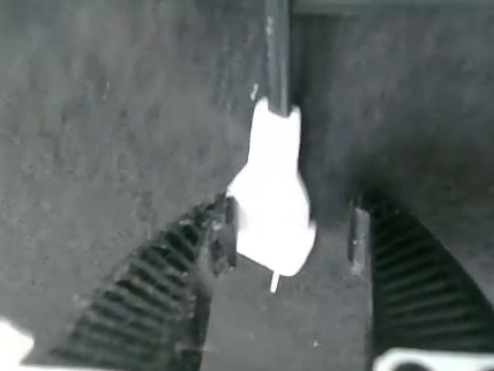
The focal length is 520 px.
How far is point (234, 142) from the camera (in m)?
0.118
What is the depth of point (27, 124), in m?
0.131
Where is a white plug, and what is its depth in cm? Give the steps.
Position in the image: (276, 169)
Edges: (233, 199), (306, 189)
Size in the image = sqrt((306 - 233)**2 + (199 - 189)**2) = 74 px
True size ~ 1.7 cm
Depth = focal length * true size / size in the image = 520 * 1.7 / 74 = 11.9 cm
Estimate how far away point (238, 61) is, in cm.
10.5
